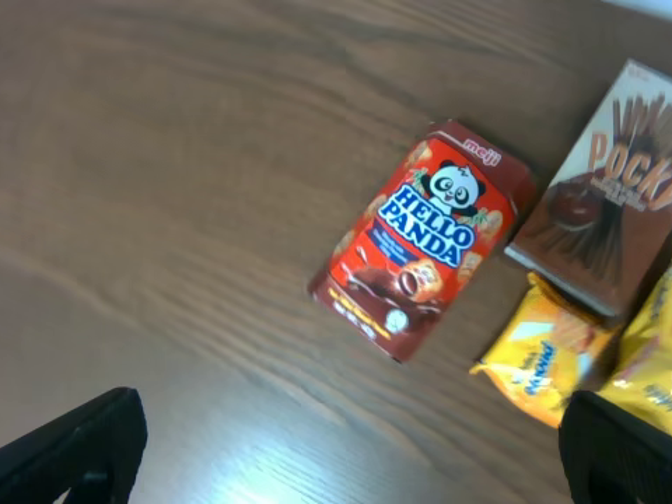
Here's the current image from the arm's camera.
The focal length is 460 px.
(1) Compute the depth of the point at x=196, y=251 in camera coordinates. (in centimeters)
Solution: 33.2
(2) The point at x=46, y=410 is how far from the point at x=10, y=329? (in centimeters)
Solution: 6.8
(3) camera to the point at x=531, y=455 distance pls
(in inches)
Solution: 11.1
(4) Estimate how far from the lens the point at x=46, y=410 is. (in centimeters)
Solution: 32.8
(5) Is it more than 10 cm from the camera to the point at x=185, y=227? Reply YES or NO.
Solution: YES
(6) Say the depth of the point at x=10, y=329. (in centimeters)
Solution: 34.2
